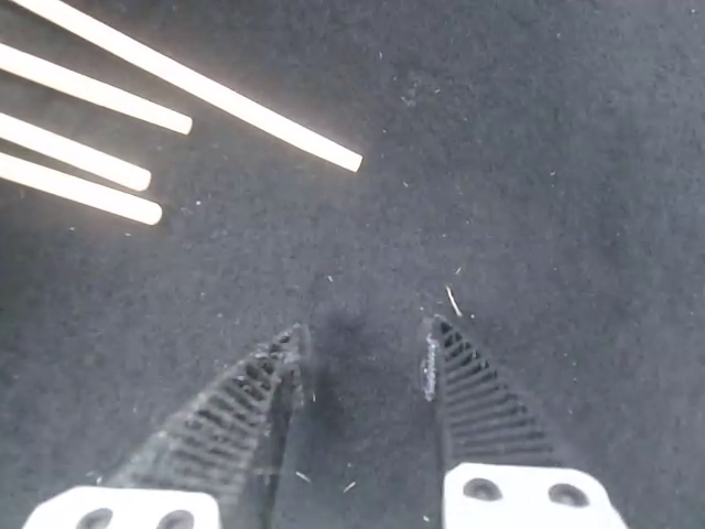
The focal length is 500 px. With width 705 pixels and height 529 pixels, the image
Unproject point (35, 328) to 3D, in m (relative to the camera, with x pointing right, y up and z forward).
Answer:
(-0.077, -0.018, 0.125)

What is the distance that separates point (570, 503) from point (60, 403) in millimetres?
115

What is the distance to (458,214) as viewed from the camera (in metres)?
0.145

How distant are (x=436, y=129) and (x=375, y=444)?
91 millimetres

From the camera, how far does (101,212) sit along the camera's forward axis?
12.9 cm

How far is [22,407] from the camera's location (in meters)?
0.123

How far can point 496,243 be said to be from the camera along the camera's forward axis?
0.146 m

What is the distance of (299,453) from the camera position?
0.133 metres

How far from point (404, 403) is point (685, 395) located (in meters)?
0.088

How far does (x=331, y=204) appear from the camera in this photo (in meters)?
0.139

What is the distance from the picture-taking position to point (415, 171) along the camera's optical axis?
0.144 m

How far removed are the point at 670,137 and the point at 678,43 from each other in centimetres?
3.2

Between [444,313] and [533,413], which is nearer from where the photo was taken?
[533,413]

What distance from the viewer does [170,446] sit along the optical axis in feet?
0.283

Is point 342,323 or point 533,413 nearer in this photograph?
point 533,413

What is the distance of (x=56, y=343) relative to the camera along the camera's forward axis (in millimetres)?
125

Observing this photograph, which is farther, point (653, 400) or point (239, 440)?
point (653, 400)

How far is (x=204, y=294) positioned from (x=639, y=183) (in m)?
0.134

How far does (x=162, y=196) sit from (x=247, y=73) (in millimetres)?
41

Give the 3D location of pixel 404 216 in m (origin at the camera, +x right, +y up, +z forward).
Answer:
(0.017, 0.012, 0.142)

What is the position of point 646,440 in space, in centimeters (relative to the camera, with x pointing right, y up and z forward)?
(8.9, -5.4, 14.9)
